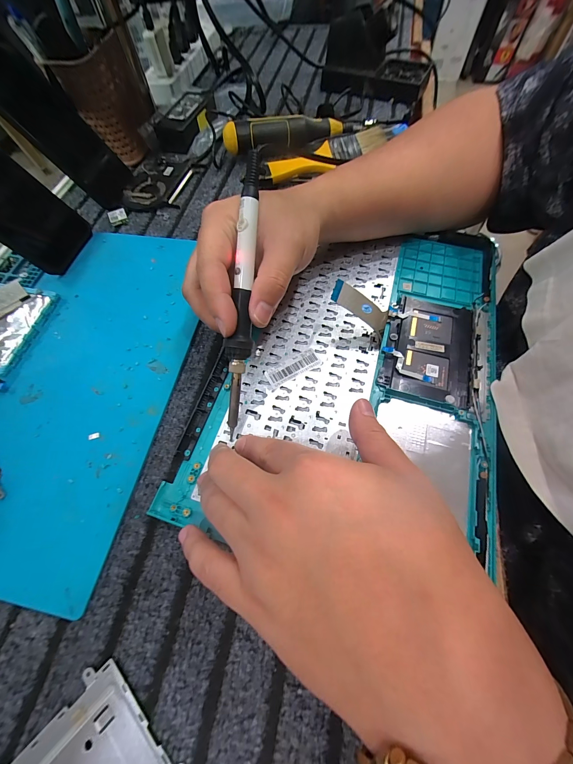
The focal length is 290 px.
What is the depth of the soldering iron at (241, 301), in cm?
20.9
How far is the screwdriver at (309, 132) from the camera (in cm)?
38.2
